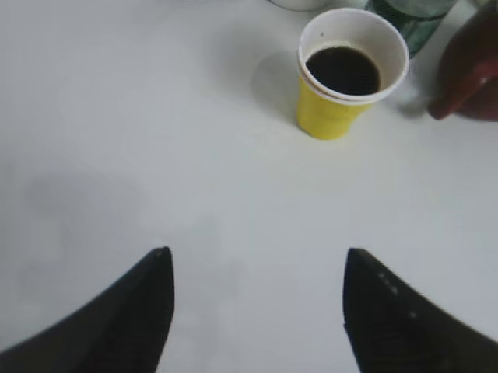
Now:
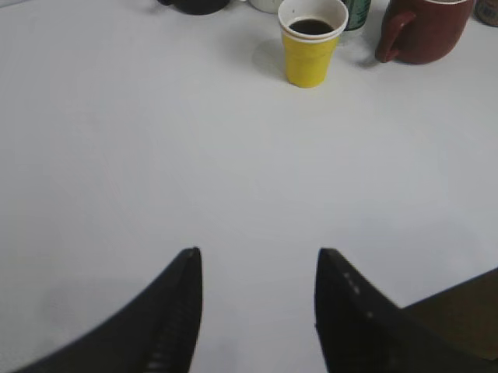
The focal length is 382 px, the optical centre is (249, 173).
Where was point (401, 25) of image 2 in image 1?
[483, 80]
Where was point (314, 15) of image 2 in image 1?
[352, 43]
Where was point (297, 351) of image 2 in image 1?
out of view
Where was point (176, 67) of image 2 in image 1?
[144, 81]
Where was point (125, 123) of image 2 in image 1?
[61, 169]
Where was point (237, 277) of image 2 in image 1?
out of view
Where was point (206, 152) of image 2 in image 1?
[171, 233]
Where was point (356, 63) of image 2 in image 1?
[398, 107]
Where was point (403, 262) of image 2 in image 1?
out of view
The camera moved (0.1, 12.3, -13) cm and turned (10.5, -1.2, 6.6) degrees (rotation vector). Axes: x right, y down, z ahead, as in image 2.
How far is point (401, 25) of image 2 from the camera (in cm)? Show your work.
Same point in image 1: (483, 80)
Lens distortion: small
With the camera's turn undone = (483, 80) rotated by (-10.5, 1.2, -6.6) degrees = (478, 125)
Shift in y = 125 - 25 = 100 px
Pixels from centre = 125 - 173 = -48 px
Depth = (focal length * move down - pixels from centre * move ahead) / shift = (382 * 12.3 - (-48) * (-13)) / 100 = (4698.6 - 624) / 100 = 4074.6 / 100 = 40.7 cm
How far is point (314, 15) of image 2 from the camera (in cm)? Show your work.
Same point in image 1: (352, 43)
Lens distortion: small
With the camera's turn undone = (352, 43) rotated by (-10.5, 1.2, -6.6) degrees = (345, 106)
Shift in y = 106 - 15 = 91 px
Pixels from centre = 106 - 173 = -67 px
Depth = (focal length * move down - pixels from centre * move ahead) / shift = (382 * 12.3 - (-67) * (-13)) / 91 = (4698.6 - 871) / 91 = 3827.6 / 91 = 42.1 cm
